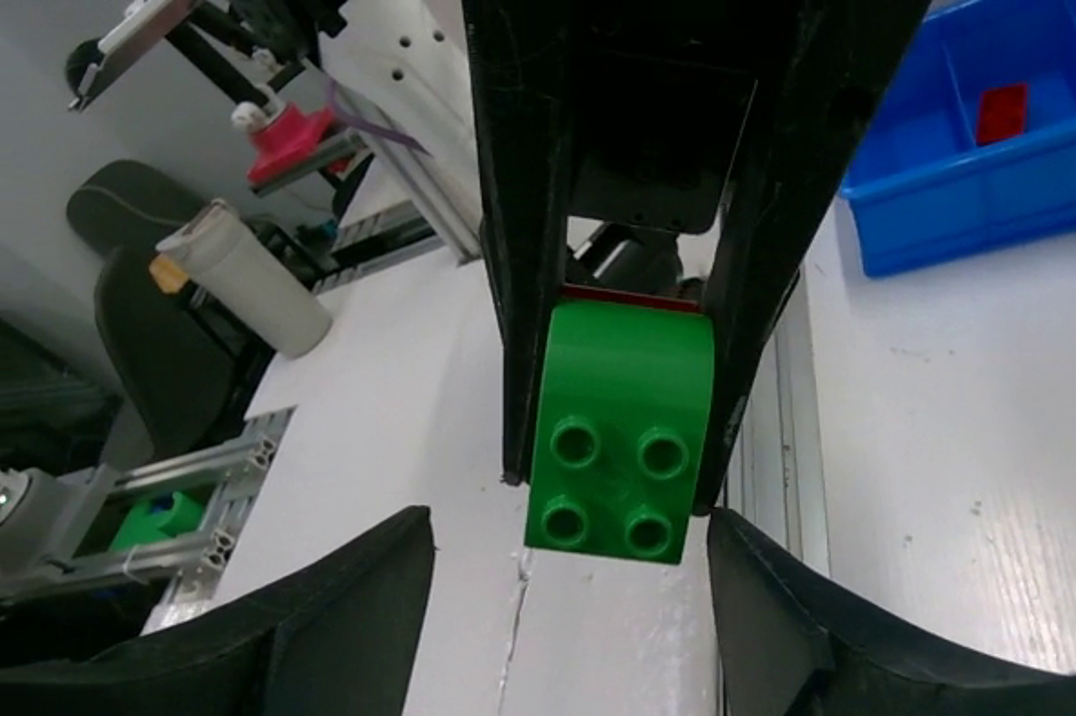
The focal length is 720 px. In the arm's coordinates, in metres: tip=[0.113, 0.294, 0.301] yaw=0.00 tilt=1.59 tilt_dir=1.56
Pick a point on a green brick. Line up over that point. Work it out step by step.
Green brick: at (626, 391)
Where the gripper would land: (567, 522)
Gap right in the image: about 0.023 m
Gap up in the image: about 0.009 m
Image right, in the arm's axes = (cos(yaw), sin(yaw)) = (cos(0.00), sin(0.00)) = (1.000, 0.000)
Image up, in the arm's axes = (-sin(yaw), cos(yaw)) = (0.000, 1.000)
Move = gap right * image right + gap up * image up = 0.023 * (1.000, 0.000) + 0.009 * (0.000, 1.000) = (0.023, 0.009) m
New position = tip + move = (0.113, 0.294) + (0.023, 0.009) = (0.136, 0.303) m
Distance to move = sqrt(0.023^2 + 0.009^2) = 0.025 m
Lined up already (within 0.02 m)? 0.025 >= 0.02, so no
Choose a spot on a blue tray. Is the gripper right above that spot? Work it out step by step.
Blue tray: at (933, 195)
Where the gripper would land: (567, 522)
Gap right in the image: about 0.150 m
Gap up in the image: about 0.344 m
Image right, in the arm's axes = (cos(yaw), sin(yaw)) = (cos(0.00), sin(0.00)) = (1.000, 0.000)
Image up, in the arm's axes = (-sin(yaw), cos(yaw)) = (0.000, 1.000)
Move = gap right * image right + gap up * image up = 0.150 * (1.000, 0.000) + 0.344 * (0.000, 1.000) = (0.150, 0.344) m
New position = tip + move = (0.113, 0.294) + (0.150, 0.344) = (0.263, 0.638) m
Distance to move = sqrt(0.150^2 + 0.344^2) = 0.375 m
Lined up (within 0.02 m)? 0.375 >= 0.02, so no
